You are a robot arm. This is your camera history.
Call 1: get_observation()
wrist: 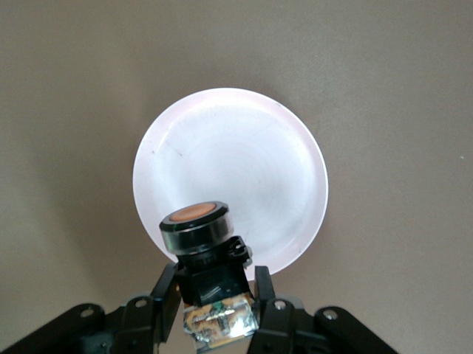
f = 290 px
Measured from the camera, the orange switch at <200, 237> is 134 mm away.
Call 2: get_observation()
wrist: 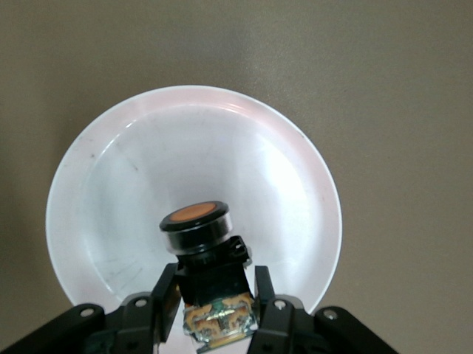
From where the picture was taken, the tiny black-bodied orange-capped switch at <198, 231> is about 132 mm away.
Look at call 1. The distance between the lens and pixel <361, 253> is 275 mm.
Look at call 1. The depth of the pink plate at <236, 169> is 277 mm.
